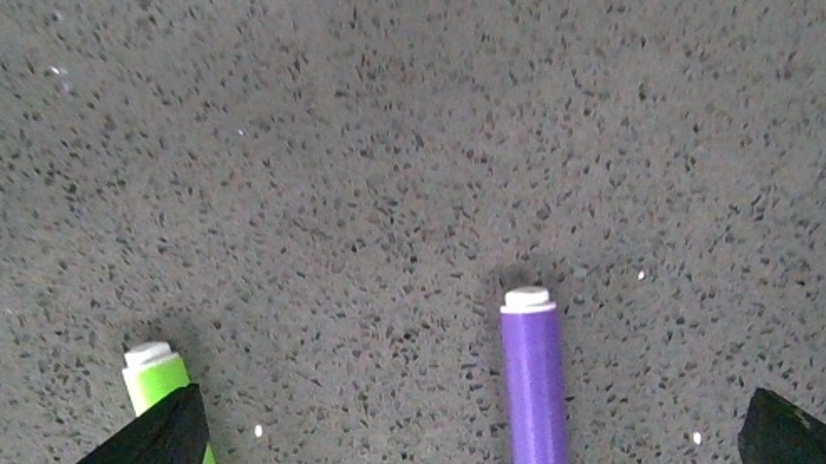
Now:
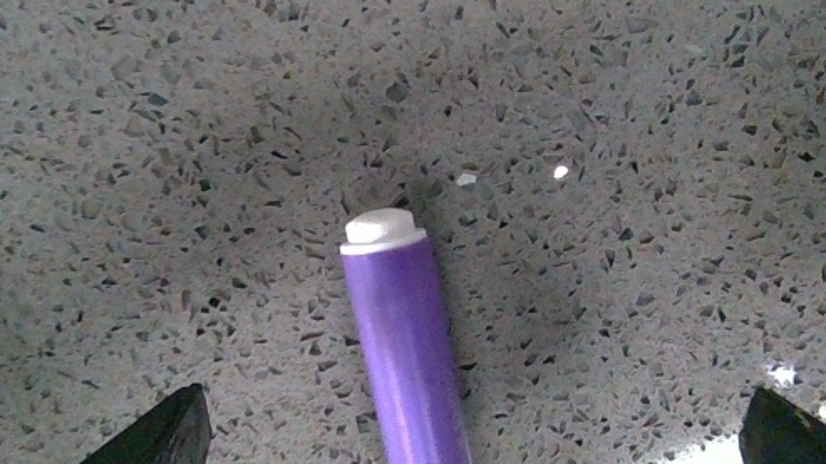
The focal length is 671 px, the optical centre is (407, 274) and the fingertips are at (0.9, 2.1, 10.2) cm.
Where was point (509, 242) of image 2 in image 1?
[604, 317]
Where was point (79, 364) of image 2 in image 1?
[311, 367]
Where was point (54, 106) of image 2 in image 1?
[326, 198]
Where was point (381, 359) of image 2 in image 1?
[521, 381]
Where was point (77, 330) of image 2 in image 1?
[314, 345]
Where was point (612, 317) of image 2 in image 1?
[667, 375]
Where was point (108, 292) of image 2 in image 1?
[339, 321]
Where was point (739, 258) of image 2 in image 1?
[754, 345]
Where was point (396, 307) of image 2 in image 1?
[536, 348]
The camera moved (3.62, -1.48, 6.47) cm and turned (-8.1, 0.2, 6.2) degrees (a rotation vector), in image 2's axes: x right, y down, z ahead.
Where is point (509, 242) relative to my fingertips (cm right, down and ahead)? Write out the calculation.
Match in image 1: (604, 317)
Lens distortion: small
With the camera's turn undone = (604, 317) rotated by (8.1, -0.2, -6.2) degrees = (600, 201)
Parallax in x = 600 − 509 = 91 px
Pixels from centre = 600 − 407 = 193 px
Depth = (focal length × move right − pixels from centre × move ahead) ÷ parallax = (671 × 3.62 − 193 × 6.47) ÷ 91 = (2429.02 − 1248.71) ÷ 91 = 1180.31 ÷ 91 = 13.0 cm
Right of the camera = (x − centre x) × depth ÷ focal length = (509 − 407) × 13.0 ÷ 671 = 2.0 cm
Down from the camera = (y − centre y) × depth ÷ focal length = (242 − 274) × 13.0 ÷ 671 = -0.6 cm
From the fingertips = (right, down, depth) − fingertips = (2.0, -0.6, 13.0) − (0.9, 2.1, 10.2) = (1.1, -2.7, 2.8) cm
Between the fingers? no
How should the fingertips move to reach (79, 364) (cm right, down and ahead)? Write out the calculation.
Match in image 1: (311, 367)
Lens distortion: small
With the camera's turn undone = (311, 367) rotated by (8.1, -0.2, -6.2) degrees = (315, 282)
Parallax in x = 315 − 79 = 236 px
Pixels from centre = 315 − 407 = -92 px
Depth = (focal length × move right − pixels from centre × move ahead) ÷ parallax = (671 × 3.62 − (-92) × 6.47) ÷ 236 = (2429.02 − (-595.24)) ÷ 236 = 3024.26 ÷ 236 = 12.8 cm
Right of the camera = (x − centre x) × depth ÷ focal length = (79 − 407) × 12.8 ÷ 671 = -6.3 cm
Down from the camera = (y − centre y) × depth ÷ focal length = (364 − 274) × 12.8 ÷ 671 = 1.7 cm
From the fingertips = (right, down, depth) − fingertips = (-6.3, 1.7, 12.8) − (0.9, 2.1, 10.2) = (-7.2, -0.4, 2.6) cm
Between the fingers? no
